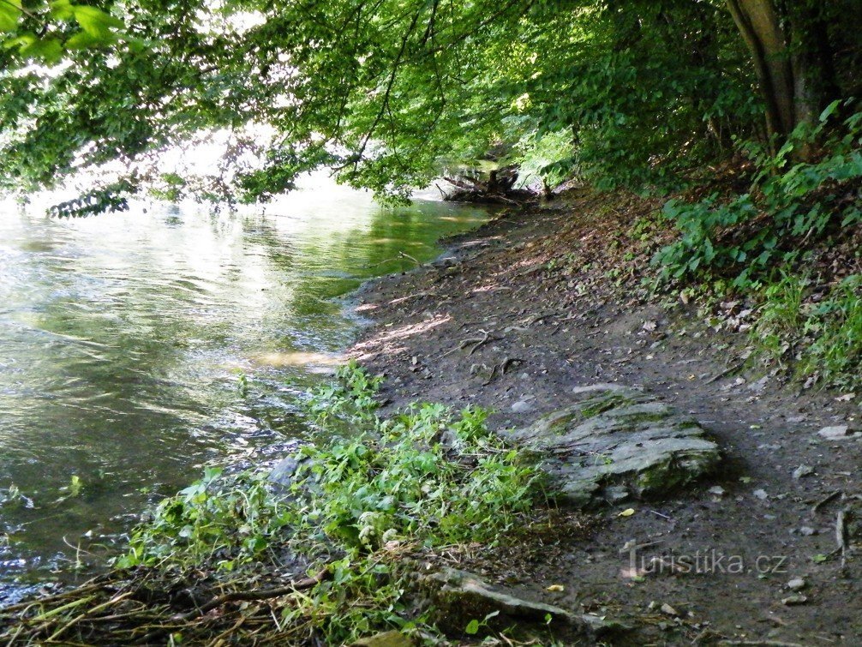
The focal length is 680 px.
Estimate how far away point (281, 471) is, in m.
5.117
